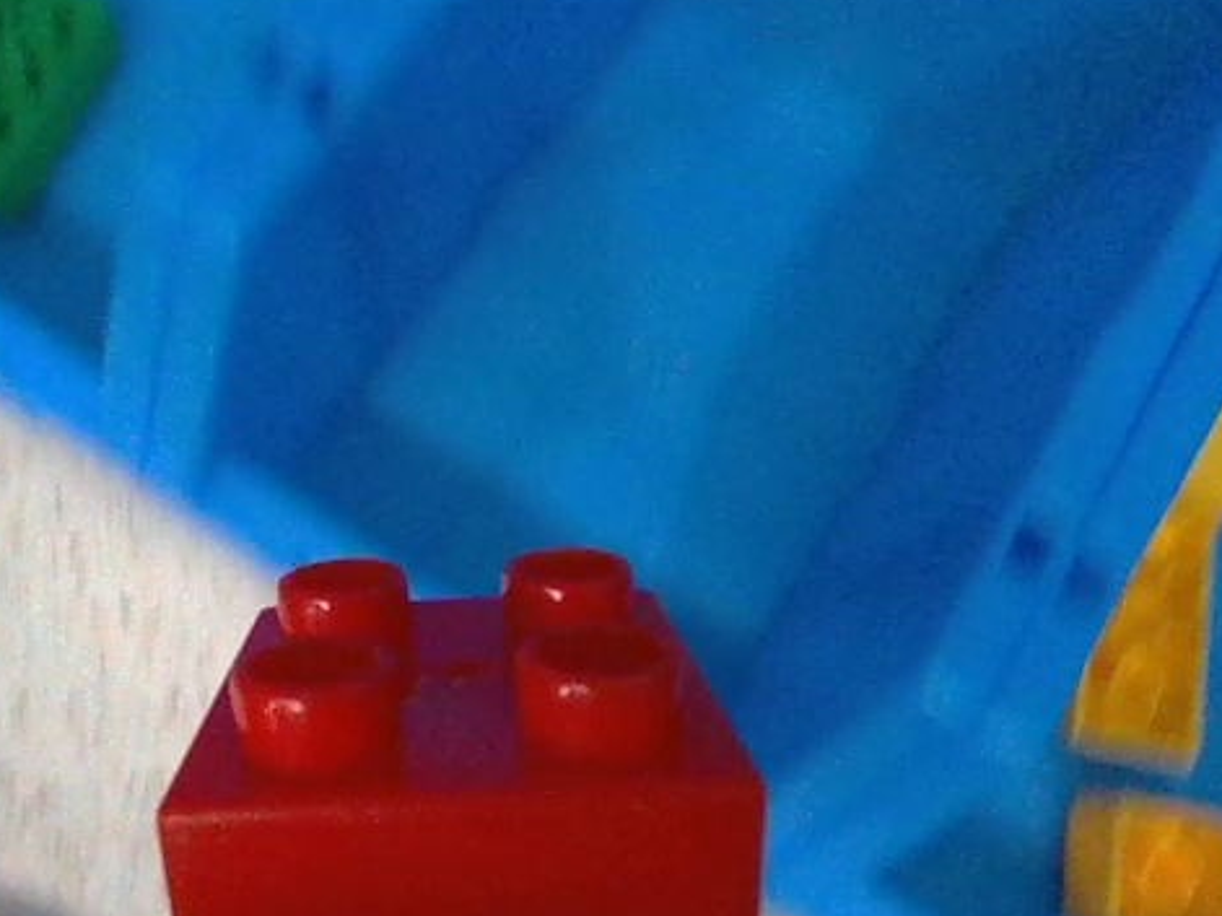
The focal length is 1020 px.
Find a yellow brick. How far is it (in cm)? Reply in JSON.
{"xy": [1155, 867], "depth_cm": 24.4}
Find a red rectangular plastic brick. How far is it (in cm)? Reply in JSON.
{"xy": [465, 893], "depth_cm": 5.5}
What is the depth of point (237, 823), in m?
0.053
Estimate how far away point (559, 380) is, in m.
0.282
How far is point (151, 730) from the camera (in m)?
0.261
